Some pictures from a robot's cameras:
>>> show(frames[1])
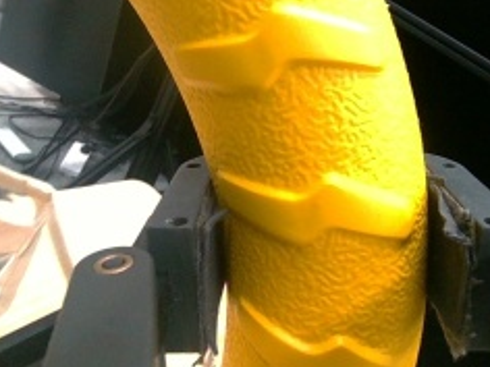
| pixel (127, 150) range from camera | 170 centimetres |
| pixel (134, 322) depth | 6 centimetres |
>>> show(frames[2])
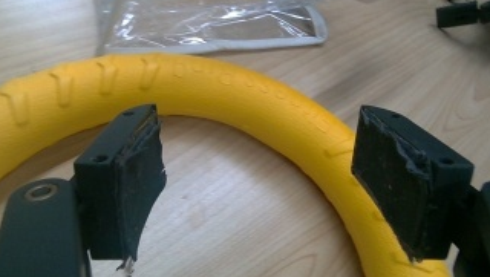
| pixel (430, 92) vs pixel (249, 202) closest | Pixel (249, 202) |
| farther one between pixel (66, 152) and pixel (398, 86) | Pixel (398, 86) |
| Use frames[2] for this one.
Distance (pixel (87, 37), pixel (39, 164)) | 11 centimetres |
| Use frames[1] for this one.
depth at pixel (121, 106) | 186 centimetres |
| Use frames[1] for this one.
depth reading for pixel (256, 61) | 8 centimetres |
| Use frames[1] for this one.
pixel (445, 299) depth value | 8 centimetres |
